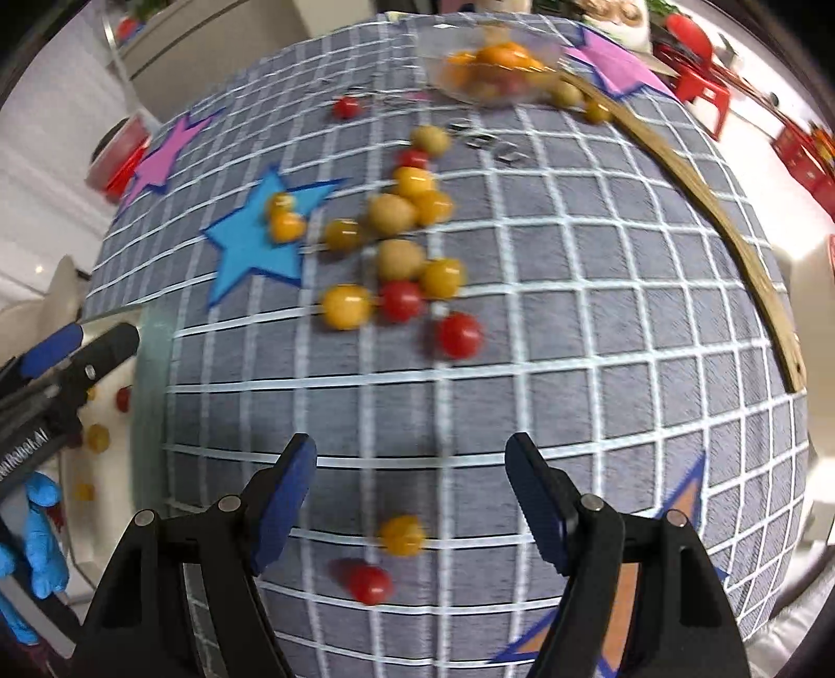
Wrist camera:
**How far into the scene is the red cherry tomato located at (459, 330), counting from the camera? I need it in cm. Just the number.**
14

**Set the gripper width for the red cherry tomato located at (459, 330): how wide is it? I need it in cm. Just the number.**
2

